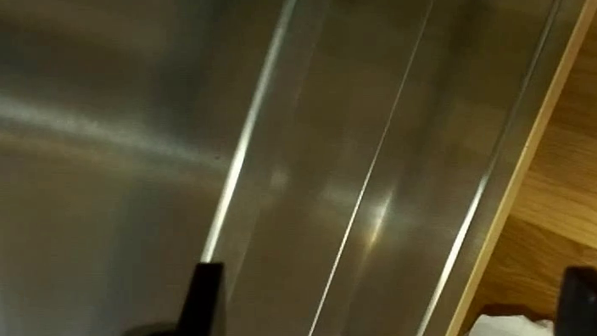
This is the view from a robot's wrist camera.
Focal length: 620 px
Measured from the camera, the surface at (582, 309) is 148 mm away.
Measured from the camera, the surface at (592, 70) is 777 mm away.
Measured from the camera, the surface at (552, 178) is 790 mm away.
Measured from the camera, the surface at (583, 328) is 147 mm away.
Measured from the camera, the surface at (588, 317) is 145 mm away.
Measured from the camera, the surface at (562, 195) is 782 mm away.
